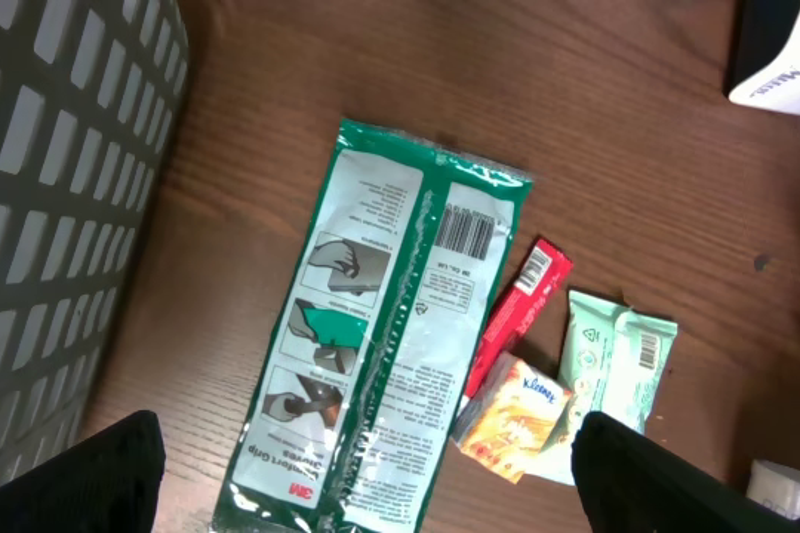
Q: Holding the gripper in place, does the barcode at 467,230 have to shift left to align with it horizontally?
A: Yes
Q: Hey, if I nudge the gripper 9.7 cm forward, are the fingertips going to end up past the green packet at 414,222?
A: No
Q: What 3D move in camera directions (left/right, up/down, forward/back) takes the barcode at 467,230 to the position of the green packet at 414,222? (in cm) Positive means left and down and forward.
A: (+3.6, -0.5, -0.2)
